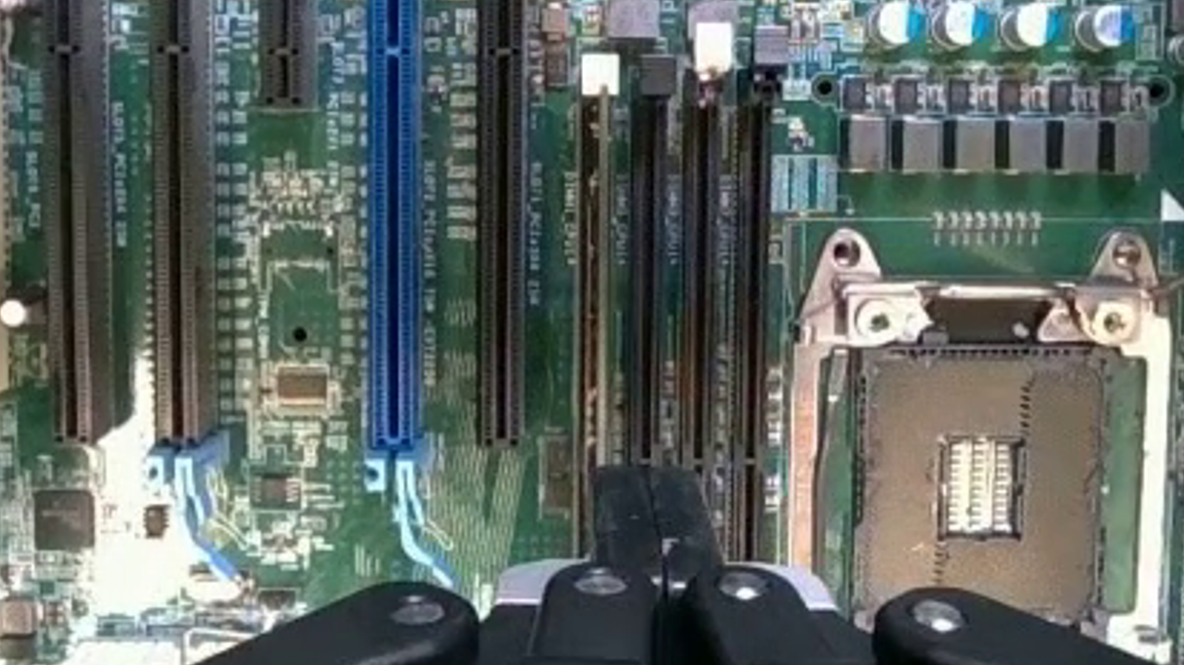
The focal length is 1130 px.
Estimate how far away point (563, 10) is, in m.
0.221
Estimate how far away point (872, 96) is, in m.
0.224
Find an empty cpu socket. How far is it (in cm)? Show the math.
Position in the image: (979, 448)
Endpoints: (790, 422), (1148, 446)
Apparent size = sqrt((1148 - 790)^2 + (446 - 422)^2) = 359 px
True size ≈ 7.4 cm
Distance = focal length * true size / apparent size = 1130 * 7.4 / 359 = 23.3 cm
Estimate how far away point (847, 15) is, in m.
0.223
